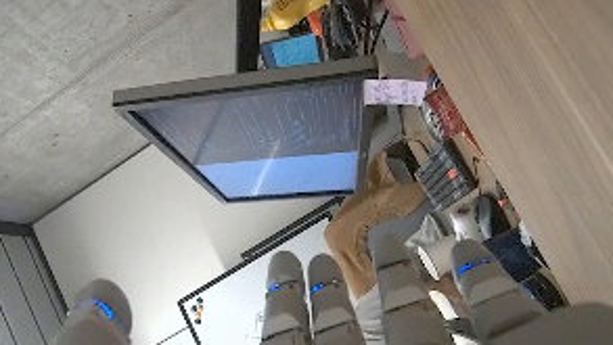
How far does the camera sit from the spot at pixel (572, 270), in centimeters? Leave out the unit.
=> 45
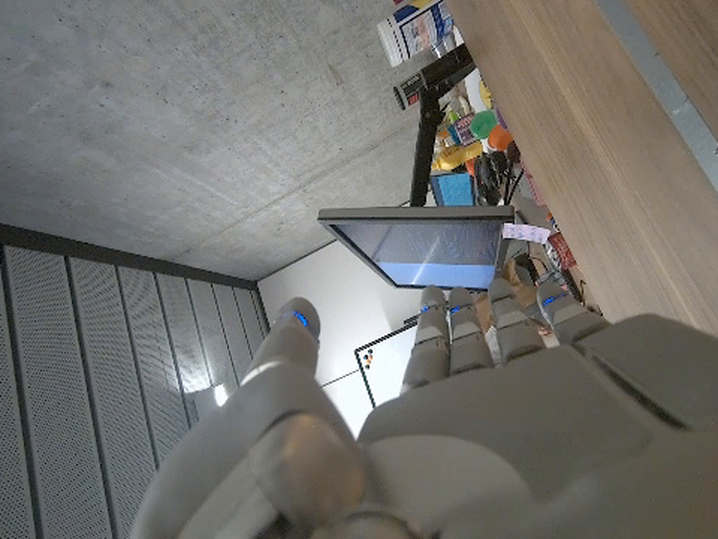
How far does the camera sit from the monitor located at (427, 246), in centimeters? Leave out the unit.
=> 74
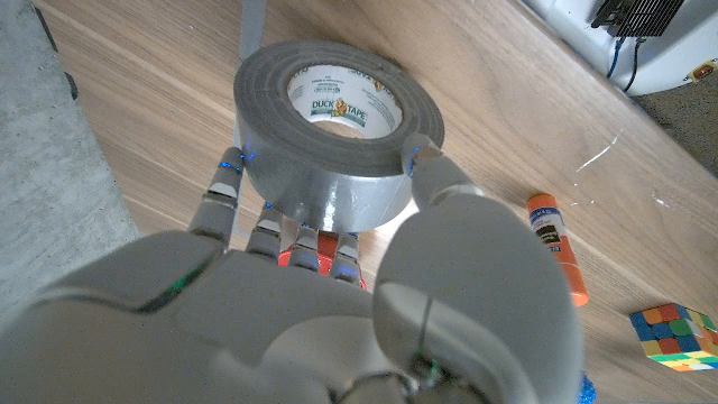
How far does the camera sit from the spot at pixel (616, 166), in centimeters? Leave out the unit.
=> 23
